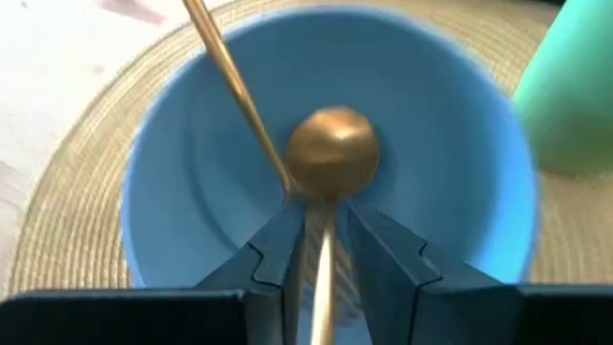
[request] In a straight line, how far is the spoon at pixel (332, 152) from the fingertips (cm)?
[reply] 6.2 cm
